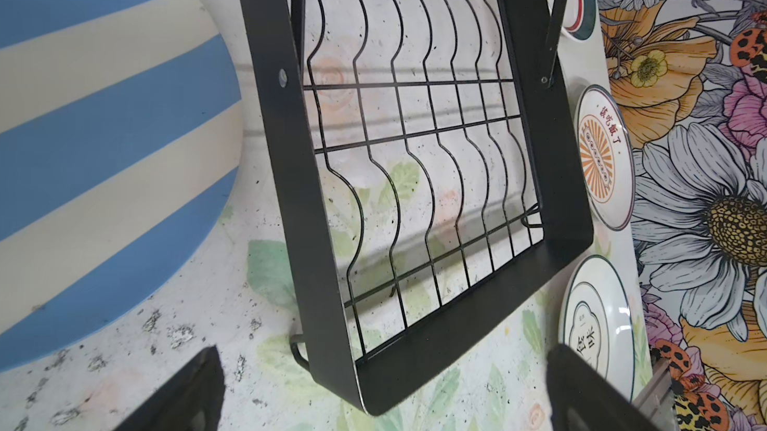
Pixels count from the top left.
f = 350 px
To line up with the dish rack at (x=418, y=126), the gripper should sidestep right.
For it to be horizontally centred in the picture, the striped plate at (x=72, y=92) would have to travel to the right.
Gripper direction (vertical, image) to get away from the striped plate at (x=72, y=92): down.
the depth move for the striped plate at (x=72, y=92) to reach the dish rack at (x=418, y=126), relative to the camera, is farther
